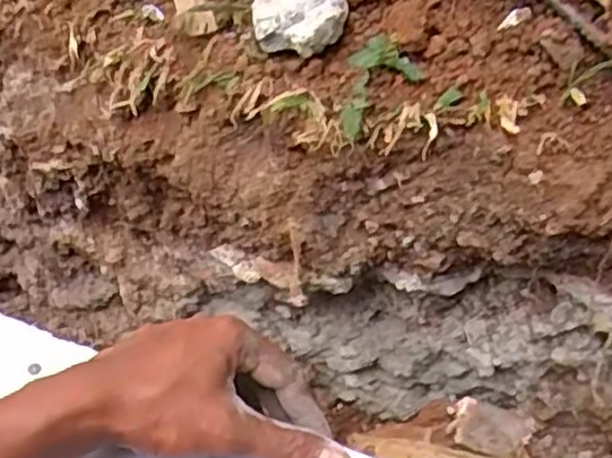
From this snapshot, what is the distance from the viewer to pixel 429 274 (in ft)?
2.353

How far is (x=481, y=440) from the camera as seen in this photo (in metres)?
0.831

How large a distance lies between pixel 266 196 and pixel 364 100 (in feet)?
0.437

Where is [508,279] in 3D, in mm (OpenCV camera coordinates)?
(194, 49, 767)

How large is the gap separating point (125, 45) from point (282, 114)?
16.2 centimetres

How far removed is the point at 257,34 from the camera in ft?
2.059

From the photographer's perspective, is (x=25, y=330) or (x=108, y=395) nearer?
(x=108, y=395)

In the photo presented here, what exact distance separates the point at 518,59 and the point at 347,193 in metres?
0.172

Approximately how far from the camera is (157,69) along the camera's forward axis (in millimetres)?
670

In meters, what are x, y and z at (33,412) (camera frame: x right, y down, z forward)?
(-0.130, 0.088, 0.373)

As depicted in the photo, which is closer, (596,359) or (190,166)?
(190,166)

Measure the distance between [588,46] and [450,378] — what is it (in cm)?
39.8

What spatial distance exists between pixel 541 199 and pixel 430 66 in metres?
0.134

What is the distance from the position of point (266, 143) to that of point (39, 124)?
231 millimetres

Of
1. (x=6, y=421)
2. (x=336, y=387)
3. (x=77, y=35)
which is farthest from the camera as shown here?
(x=336, y=387)

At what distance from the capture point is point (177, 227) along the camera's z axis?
0.773m

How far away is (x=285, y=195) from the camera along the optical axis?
0.690 meters

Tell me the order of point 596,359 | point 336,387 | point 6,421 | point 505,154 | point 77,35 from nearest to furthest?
point 6,421 < point 505,154 < point 77,35 < point 596,359 < point 336,387

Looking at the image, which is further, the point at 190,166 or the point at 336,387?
the point at 336,387

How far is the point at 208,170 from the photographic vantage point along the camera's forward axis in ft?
2.306

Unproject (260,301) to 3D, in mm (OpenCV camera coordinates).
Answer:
(-47, 75, 815)

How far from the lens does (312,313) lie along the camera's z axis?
32.61 inches

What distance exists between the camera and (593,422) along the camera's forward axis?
2.698ft
